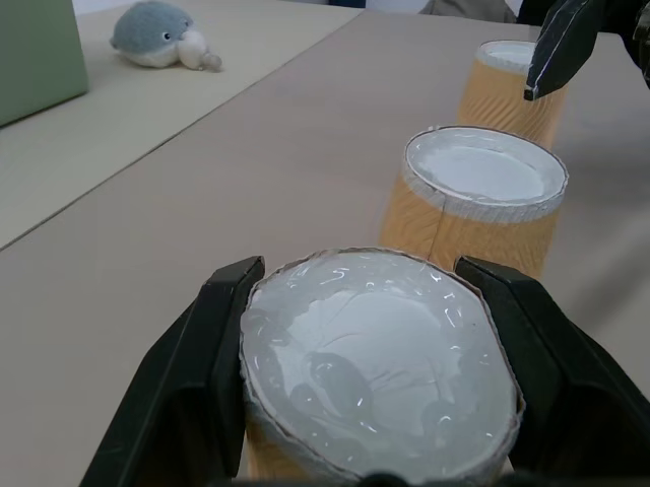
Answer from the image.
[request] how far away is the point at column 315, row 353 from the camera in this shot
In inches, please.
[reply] The depth is 2.7 inches.
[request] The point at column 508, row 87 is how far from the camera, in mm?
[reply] Roughly 209 millimeters from the viewpoint.
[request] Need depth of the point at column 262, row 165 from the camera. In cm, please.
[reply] Somewhere near 28.6 centimeters.
